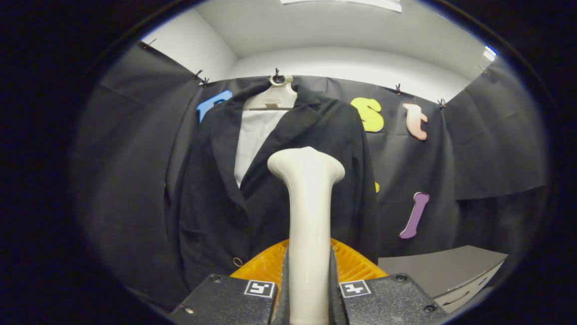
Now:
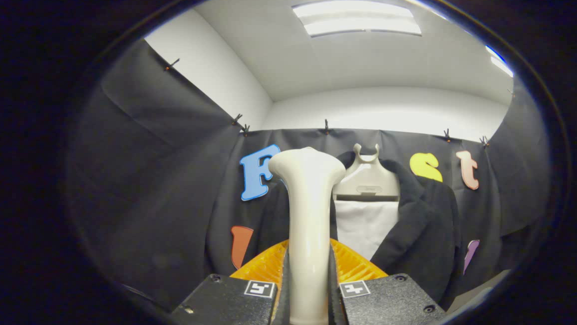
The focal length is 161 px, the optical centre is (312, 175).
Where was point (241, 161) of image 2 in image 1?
[198, 107]
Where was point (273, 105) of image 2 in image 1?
[237, 61]
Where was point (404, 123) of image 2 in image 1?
[358, 75]
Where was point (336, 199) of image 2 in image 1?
[241, 111]
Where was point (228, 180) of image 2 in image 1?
[186, 125]
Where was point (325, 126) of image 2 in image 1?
[275, 73]
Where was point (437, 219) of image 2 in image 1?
[321, 125]
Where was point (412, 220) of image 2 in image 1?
[290, 120]
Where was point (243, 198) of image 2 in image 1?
hidden
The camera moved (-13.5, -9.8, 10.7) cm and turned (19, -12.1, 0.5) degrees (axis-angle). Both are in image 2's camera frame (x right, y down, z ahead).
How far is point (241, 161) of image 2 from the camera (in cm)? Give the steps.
Same point in image 1: (198, 107)
Lens distortion: too large to triangulate
Estimated depth ≈ 87.9 cm
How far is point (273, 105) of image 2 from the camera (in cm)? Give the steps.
Same point in image 1: (237, 61)
Lens distortion: too large to triangulate
Estimated depth ≈ 191.6 cm
